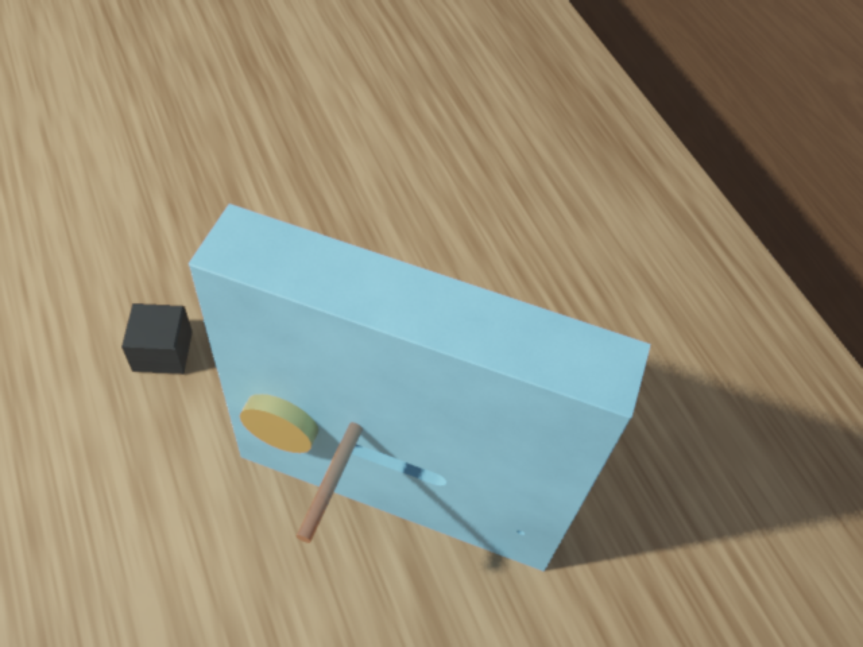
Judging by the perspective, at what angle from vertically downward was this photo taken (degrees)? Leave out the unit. 34
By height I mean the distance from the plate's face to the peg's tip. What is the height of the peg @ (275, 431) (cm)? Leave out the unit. 0.9
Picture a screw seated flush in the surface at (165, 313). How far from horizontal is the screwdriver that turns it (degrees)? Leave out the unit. 89
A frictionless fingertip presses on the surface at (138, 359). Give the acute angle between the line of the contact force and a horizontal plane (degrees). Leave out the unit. 0
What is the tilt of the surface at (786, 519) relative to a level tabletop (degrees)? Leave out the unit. 0
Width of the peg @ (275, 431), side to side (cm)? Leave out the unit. 3.6
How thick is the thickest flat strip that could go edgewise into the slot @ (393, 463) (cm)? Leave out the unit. 1.3
